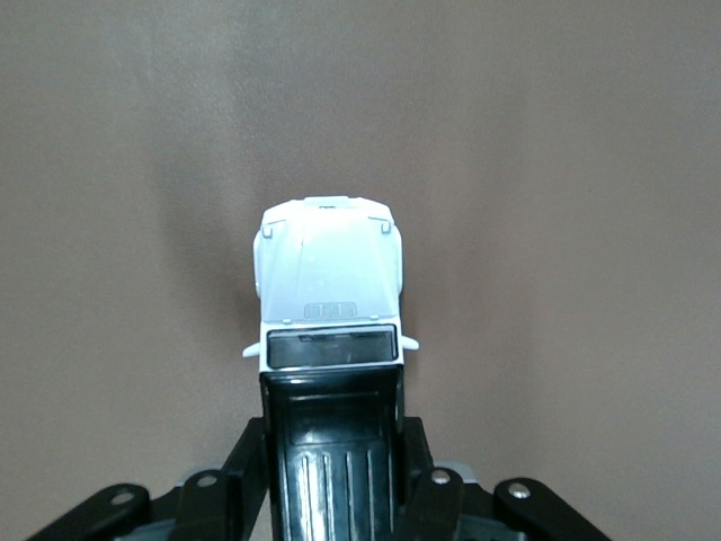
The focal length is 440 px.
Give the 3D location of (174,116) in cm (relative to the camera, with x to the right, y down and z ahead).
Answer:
(-7.0, -5.9, 16.0)

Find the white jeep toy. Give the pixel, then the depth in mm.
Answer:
(328,295), 140 mm

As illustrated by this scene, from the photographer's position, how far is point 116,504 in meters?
0.104

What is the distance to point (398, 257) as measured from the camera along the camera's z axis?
0.154 meters

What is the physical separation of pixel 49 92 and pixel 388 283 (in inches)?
5.45

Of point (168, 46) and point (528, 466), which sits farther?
point (528, 466)

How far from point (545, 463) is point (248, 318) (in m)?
0.149

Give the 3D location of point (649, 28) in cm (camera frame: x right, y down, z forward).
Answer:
(11.7, -10.1, 17.7)

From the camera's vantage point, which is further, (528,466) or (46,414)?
(528,466)

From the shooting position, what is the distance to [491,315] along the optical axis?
0.609ft

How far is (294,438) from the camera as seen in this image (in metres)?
0.135

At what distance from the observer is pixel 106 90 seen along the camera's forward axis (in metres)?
0.156

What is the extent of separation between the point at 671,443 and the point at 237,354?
205 millimetres

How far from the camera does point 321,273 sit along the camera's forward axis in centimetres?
14.1

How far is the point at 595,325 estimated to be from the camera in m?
0.192

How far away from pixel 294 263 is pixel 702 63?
0.189 meters

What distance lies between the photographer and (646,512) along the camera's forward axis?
209 millimetres
